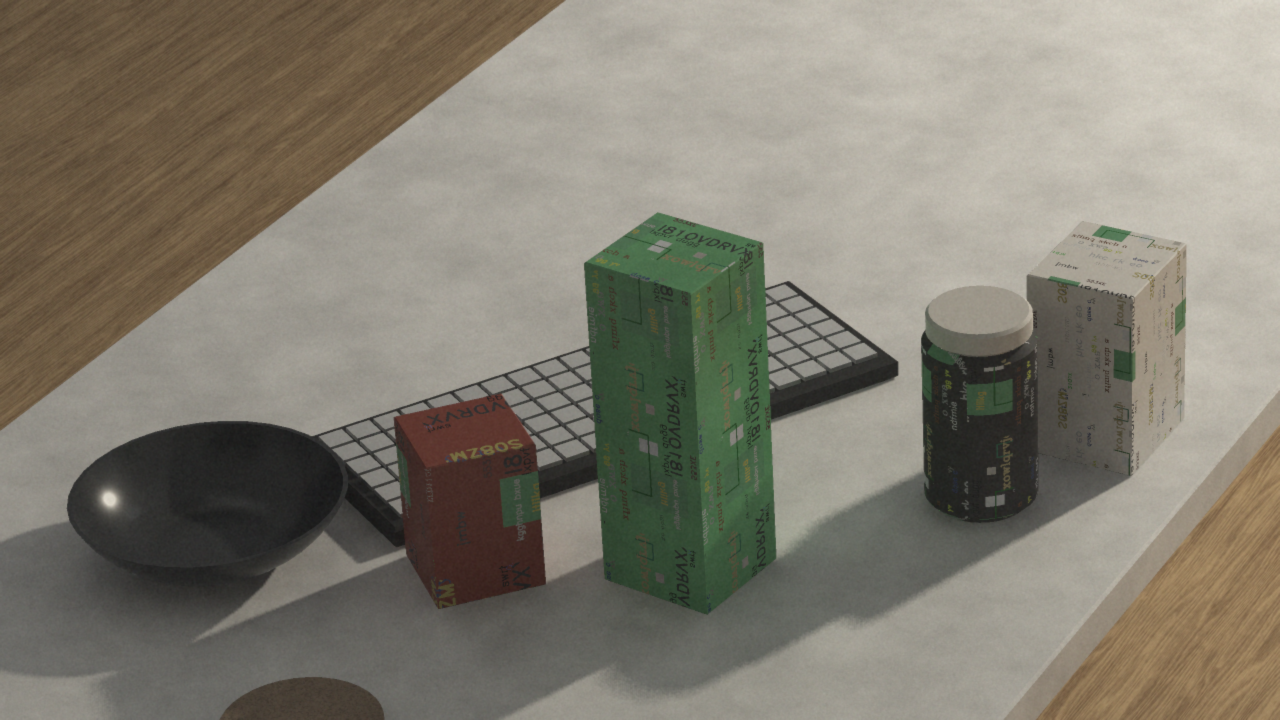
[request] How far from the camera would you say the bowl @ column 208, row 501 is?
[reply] 2.57 meters or so.
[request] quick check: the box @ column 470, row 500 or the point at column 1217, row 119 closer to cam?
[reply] The box @ column 470, row 500 is nearer.
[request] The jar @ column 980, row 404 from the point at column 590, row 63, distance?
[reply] About 0.71 meters apart.
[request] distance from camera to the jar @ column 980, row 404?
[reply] I'd estimate 2.46 meters.
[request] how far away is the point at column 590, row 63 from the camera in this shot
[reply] The depth is 3.09 meters.
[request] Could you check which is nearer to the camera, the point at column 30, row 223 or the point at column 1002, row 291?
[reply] The point at column 1002, row 291 sits closer.
